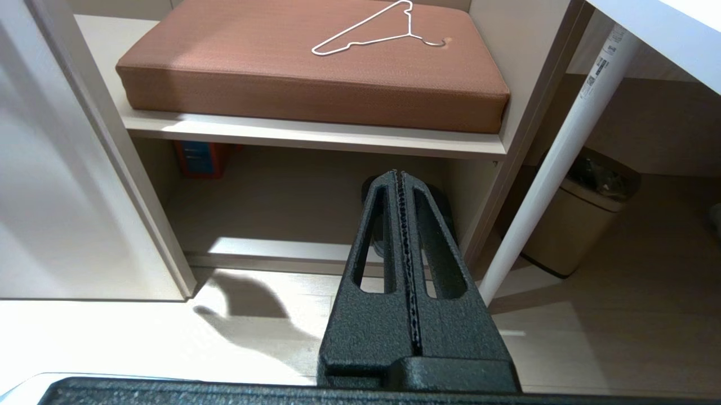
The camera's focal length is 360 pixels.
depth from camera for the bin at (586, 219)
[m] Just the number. 0.833
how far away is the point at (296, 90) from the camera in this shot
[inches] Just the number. 25.0
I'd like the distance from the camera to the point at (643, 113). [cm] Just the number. 114.0
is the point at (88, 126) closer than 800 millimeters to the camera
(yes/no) yes
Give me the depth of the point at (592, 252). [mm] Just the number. 1041
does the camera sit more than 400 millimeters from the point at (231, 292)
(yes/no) yes
